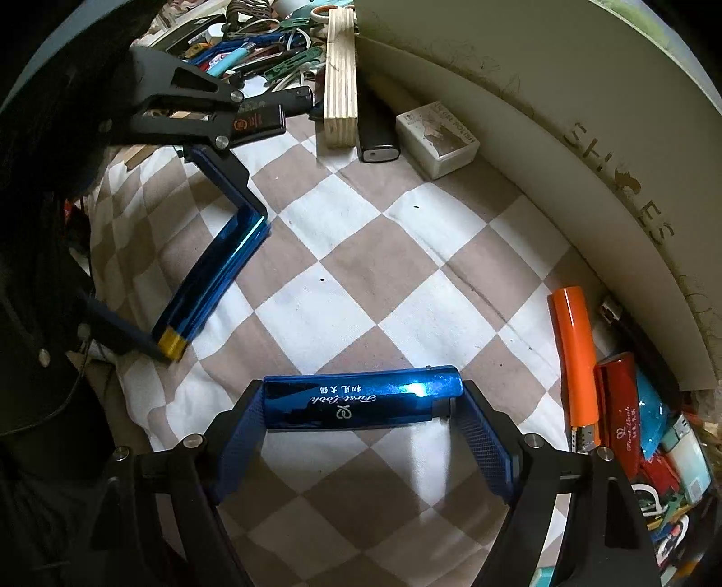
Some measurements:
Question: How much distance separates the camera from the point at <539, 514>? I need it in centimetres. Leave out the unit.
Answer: 4.1

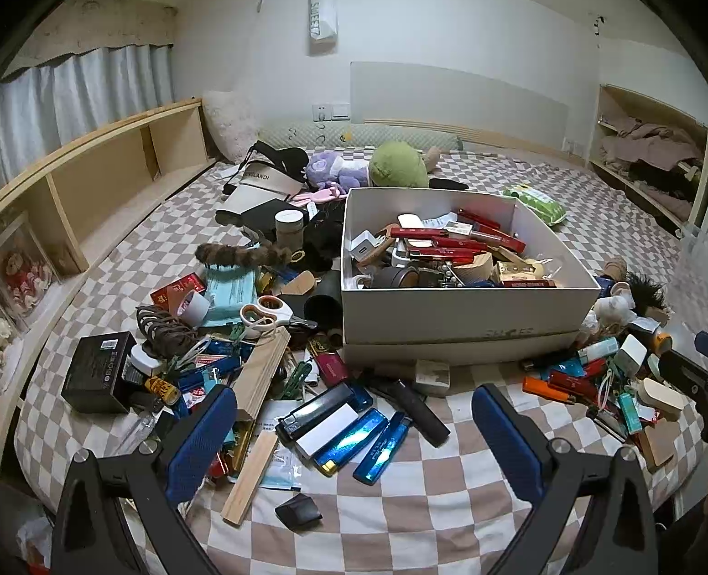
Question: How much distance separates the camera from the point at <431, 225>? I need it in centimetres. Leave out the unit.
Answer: 43.2

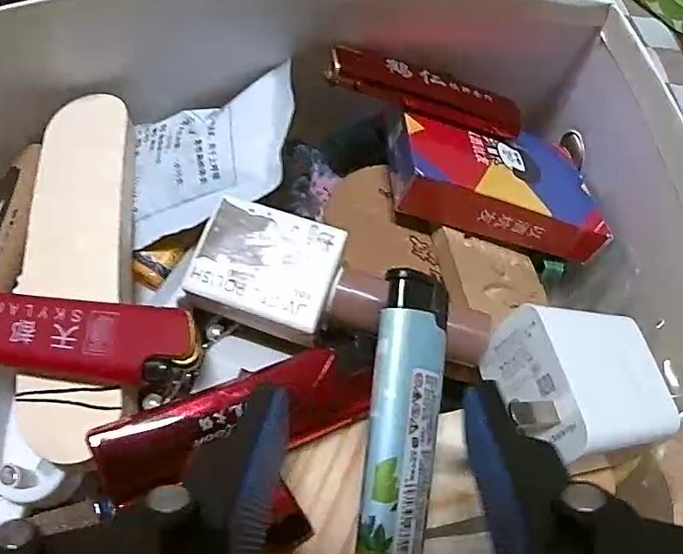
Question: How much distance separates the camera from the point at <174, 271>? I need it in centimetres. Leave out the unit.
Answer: 16.9

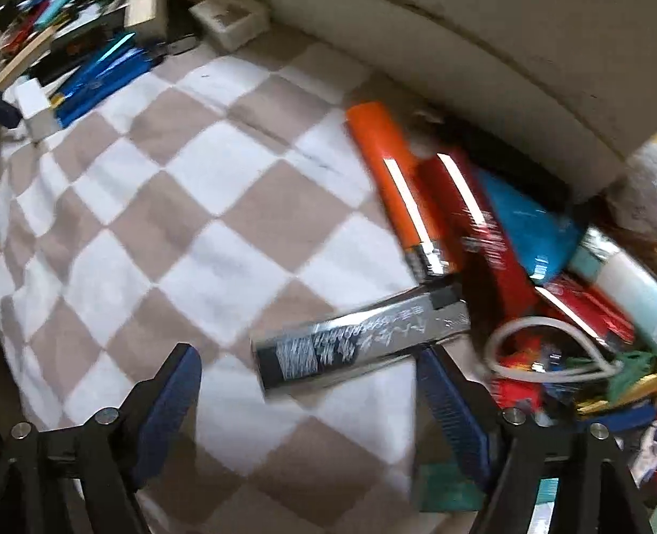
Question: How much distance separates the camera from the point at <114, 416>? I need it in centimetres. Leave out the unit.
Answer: 6.9

